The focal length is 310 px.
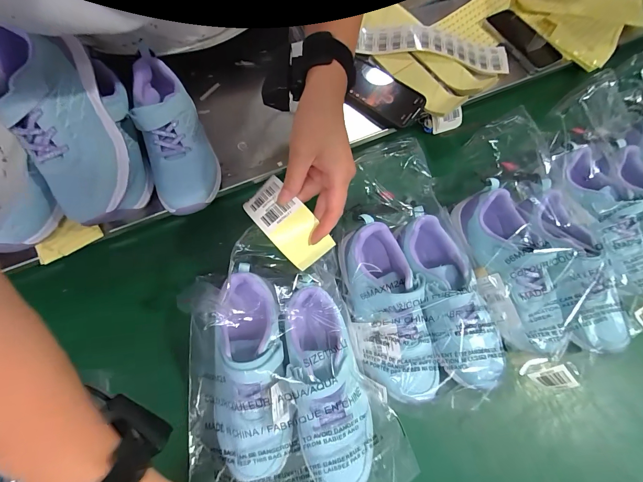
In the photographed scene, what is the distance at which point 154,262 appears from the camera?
0.47 m

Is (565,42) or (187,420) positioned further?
(565,42)

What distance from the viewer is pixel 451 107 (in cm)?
53.0

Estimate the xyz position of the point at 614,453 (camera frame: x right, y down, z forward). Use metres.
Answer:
(0.376, 0.273, 0.400)

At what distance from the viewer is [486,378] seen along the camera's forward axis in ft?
1.28

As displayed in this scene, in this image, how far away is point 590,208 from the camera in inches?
18.18

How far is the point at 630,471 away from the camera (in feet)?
1.29

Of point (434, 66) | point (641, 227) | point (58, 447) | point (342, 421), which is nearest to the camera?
point (58, 447)

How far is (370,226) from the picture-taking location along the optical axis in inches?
16.10

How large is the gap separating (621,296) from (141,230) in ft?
2.32

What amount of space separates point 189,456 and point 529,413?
1.436 ft

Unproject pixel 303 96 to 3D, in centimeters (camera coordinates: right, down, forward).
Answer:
(-1.8, -14.5, 31.3)

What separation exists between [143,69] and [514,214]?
577 mm

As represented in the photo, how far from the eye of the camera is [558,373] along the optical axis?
36.4 centimetres

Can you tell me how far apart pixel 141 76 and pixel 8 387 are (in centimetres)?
41.2

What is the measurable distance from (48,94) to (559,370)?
2.122 feet

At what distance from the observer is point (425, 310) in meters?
0.39

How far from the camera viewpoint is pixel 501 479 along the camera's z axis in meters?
0.39

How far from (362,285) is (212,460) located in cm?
27.6

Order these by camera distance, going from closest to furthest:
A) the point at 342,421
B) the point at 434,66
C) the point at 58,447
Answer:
the point at 58,447 < the point at 342,421 < the point at 434,66

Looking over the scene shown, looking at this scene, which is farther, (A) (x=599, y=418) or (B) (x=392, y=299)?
(A) (x=599, y=418)

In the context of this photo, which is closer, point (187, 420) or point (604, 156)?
point (187, 420)

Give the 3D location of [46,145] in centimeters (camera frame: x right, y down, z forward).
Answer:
(-29.7, -10.3, 33.9)
